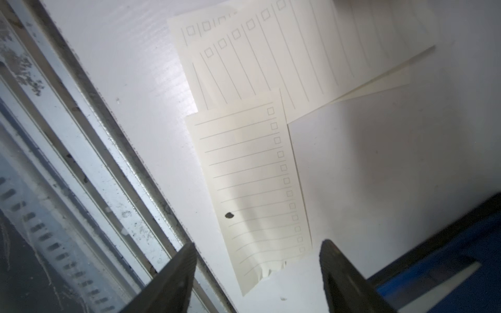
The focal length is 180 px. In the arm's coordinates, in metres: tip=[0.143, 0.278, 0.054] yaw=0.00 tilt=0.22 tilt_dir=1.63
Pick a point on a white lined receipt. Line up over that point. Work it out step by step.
White lined receipt: pixel (239, 134)
Going straight down, the gripper lands at: (256, 204)
Offset right in the picture ≈ -0.013 m
Offset up in the picture ≈ 0.054 m
Picture right, in the arm's axes = (cos(yaw), sin(yaw)) = (cos(0.00), sin(0.00)) = (1.000, 0.000)
Picture up, in the arm's axes = (-sin(yaw), cos(yaw)) = (0.000, 1.000)
Move = offset right × picture right + offset up × picture up = -0.013 × (1.000, 0.000) + 0.054 × (0.000, 1.000) = (-0.013, 0.054) m
Goal = tip + move = (0.143, 0.278) + (-0.013, 0.054) = (0.130, 0.332) m
Length of the move = √((-0.013)² + 0.054²) = 0.056 m
Lined up to begin with (within 0.02 m)? 0.056 ≥ 0.02, so no
